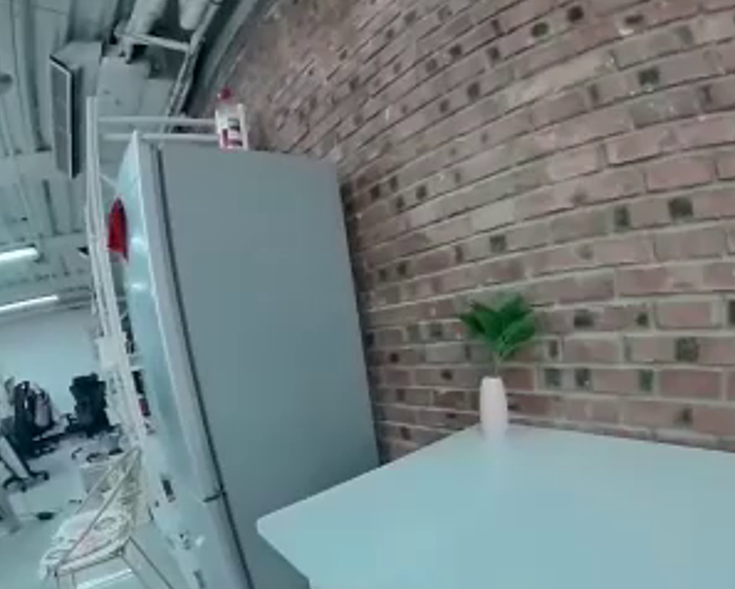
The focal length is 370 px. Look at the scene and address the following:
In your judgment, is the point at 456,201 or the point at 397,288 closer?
the point at 456,201

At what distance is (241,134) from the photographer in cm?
97.4

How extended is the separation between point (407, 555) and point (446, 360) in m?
0.57

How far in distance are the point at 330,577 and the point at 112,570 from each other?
6.068 ft

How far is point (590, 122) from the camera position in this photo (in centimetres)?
63.7

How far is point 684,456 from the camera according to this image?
471 millimetres

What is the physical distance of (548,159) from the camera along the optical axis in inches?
27.74

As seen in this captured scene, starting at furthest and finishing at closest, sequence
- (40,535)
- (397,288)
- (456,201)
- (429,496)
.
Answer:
1. (40,535)
2. (397,288)
3. (456,201)
4. (429,496)

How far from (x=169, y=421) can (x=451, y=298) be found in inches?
29.29

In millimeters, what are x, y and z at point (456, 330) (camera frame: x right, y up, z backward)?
(209, -79, -882)

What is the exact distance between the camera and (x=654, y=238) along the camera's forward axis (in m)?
0.57

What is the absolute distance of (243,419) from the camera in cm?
79.2

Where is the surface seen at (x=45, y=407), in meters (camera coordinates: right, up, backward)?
(-3.399, -0.968, -3.085)

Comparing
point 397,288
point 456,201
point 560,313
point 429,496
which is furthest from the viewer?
point 397,288

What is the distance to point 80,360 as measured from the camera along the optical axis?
3.53 metres

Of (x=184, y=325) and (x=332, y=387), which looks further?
(x=332, y=387)

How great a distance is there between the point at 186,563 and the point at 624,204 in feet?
5.31

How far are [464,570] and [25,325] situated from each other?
186.37 inches

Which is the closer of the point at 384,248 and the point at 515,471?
the point at 515,471

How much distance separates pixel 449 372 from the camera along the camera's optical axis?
0.90 meters

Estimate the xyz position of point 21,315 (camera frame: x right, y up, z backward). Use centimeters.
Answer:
(-367.7, 2.4, -320.4)

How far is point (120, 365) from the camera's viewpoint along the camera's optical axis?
3.474 feet

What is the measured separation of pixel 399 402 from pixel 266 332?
1.406 feet
